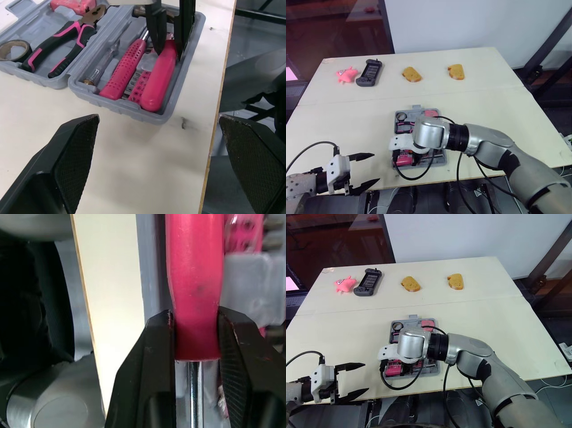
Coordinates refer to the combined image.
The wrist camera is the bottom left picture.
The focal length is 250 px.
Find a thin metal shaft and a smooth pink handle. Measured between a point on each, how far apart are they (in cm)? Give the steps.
Thin metal shaft: at (194, 397), depth ~ 10.5 cm
Smooth pink handle: at (193, 239), depth ~ 8.1 cm
Difference across the image ~ 6.1 cm
Depth difference = 10.5 - 8.1 = 2.4 cm
Distance = sqrt(difference across the image**2 + depth difference**2) = sqrt(6.1**2 + 2.4**2) = 6.6 cm
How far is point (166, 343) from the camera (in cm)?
7.0
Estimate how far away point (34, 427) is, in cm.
25.8
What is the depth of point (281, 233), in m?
0.10
